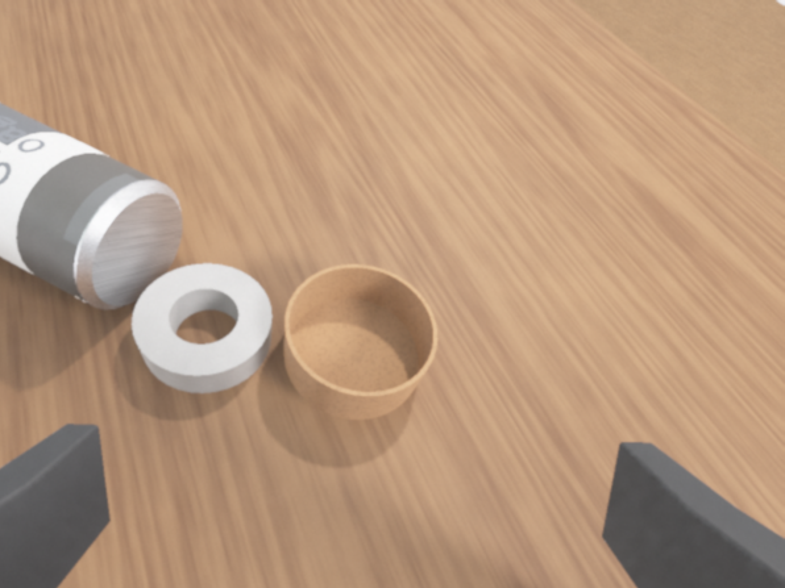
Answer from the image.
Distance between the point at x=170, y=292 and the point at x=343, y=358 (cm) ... 9.1
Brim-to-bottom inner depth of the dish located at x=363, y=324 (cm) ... 2.7
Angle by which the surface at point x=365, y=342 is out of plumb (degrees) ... 90
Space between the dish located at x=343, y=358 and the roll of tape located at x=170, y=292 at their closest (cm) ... 0.7
